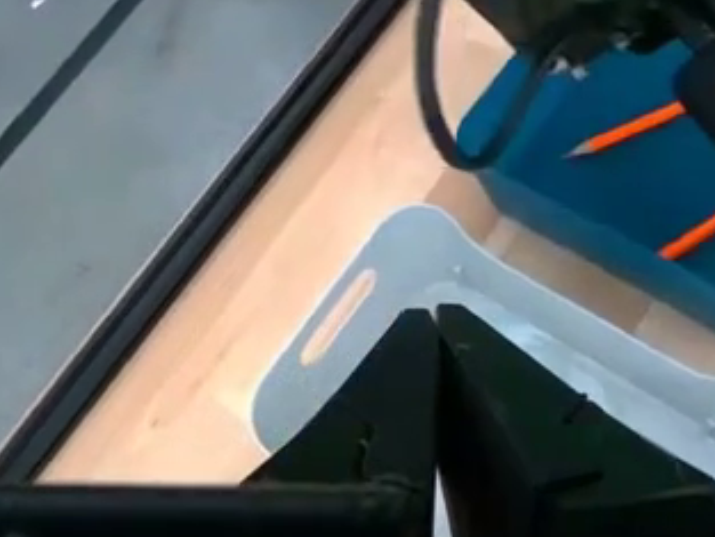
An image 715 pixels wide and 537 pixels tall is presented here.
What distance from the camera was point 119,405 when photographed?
1.482 ft

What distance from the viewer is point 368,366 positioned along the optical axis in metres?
0.086

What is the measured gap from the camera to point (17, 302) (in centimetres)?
157.1

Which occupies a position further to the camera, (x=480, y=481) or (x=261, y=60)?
(x=261, y=60)

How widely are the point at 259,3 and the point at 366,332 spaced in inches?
58.86

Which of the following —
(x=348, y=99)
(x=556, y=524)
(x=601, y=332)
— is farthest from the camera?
(x=348, y=99)

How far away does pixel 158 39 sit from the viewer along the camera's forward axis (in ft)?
5.760

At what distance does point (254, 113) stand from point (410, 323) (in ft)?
5.072

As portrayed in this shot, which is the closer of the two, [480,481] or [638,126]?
[480,481]

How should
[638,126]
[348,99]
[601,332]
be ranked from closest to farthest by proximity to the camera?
[601,332] < [638,126] < [348,99]

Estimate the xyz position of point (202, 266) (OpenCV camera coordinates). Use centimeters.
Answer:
(-9.9, -0.2, 47.4)

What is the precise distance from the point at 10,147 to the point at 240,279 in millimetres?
1534

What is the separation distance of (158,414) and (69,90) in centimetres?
154.4

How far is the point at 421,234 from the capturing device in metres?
0.369

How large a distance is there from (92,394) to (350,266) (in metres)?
0.201

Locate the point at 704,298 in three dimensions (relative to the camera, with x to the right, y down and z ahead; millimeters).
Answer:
(156, 13, 334)

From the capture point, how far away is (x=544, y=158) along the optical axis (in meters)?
0.436

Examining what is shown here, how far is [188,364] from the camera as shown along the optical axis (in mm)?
450

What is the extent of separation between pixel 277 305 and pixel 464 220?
0.123 metres

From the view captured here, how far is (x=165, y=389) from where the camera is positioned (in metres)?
0.448

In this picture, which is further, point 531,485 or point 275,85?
point 275,85

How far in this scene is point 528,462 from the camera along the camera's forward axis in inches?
2.68

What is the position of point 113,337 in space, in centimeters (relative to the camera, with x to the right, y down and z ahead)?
(-14.9, 4.1, 45.3)
